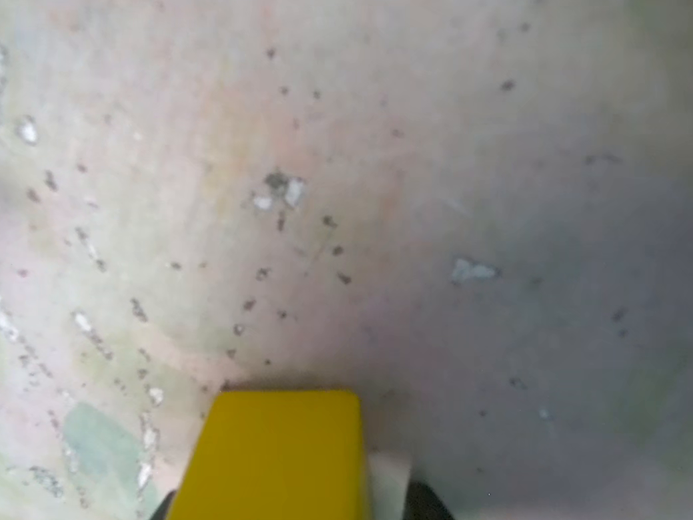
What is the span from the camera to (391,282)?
74 mm

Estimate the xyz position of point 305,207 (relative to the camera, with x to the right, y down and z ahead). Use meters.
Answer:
(-0.007, -0.008, 0.068)

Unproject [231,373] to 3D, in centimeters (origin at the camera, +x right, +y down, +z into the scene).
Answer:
(-2.2, 2.0, 8.4)

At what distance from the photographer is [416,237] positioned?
7.0cm

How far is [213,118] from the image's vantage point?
6.2 centimetres

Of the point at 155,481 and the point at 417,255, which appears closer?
the point at 417,255

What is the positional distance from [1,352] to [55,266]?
2.7 cm

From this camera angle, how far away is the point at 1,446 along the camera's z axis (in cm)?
9.8

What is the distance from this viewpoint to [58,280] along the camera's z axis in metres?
0.075

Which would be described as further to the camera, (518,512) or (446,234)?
(518,512)

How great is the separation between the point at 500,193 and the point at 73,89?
0.207ft

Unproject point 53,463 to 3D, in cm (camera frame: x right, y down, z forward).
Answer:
(-7.0, 4.5, 9.9)

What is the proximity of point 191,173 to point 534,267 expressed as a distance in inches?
2.10

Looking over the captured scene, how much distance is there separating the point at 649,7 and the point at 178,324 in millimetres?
79

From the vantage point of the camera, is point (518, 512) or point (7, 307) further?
point (518, 512)

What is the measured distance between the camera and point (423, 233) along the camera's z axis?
7.0cm

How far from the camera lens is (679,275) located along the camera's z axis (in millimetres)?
73

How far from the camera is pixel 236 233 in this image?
0.231ft

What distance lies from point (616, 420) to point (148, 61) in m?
0.094

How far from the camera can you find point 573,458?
9.1cm
